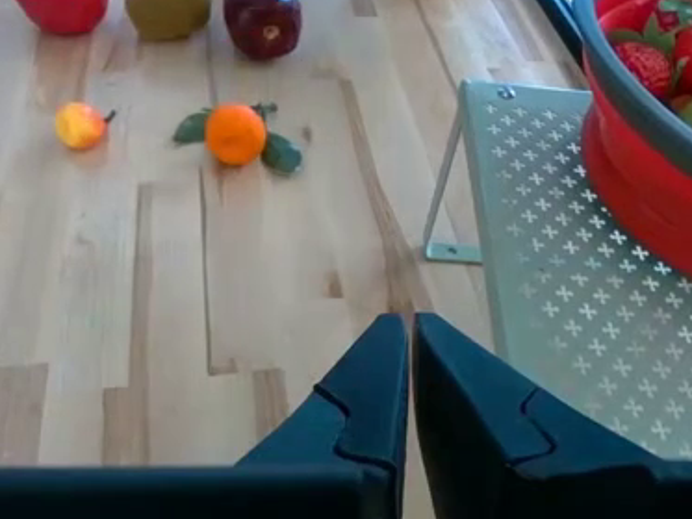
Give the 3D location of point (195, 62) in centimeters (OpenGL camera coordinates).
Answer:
(-12.8, 16.9, -51.5)

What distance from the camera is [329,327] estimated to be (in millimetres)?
376

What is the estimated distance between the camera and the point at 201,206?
1.388ft

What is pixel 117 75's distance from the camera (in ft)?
1.63

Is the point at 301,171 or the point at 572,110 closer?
the point at 572,110

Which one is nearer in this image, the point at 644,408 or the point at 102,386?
the point at 644,408

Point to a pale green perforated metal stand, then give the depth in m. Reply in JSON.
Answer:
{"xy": [589, 321], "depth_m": 0.233}

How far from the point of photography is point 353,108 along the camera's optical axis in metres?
0.50

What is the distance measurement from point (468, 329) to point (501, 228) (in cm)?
13.8

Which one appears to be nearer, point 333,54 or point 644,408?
point 644,408

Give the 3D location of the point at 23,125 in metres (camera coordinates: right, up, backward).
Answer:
(-0.241, 0.101, -0.452)

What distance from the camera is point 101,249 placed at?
1.293 ft

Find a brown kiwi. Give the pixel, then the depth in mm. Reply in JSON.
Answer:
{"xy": [169, 4], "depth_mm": 490}

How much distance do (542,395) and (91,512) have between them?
0.05m

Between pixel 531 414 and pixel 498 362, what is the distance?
0.051 ft

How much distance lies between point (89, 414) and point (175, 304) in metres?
0.08

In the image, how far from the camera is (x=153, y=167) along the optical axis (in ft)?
1.44

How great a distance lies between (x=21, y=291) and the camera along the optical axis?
1.216 ft

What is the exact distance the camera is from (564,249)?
254mm
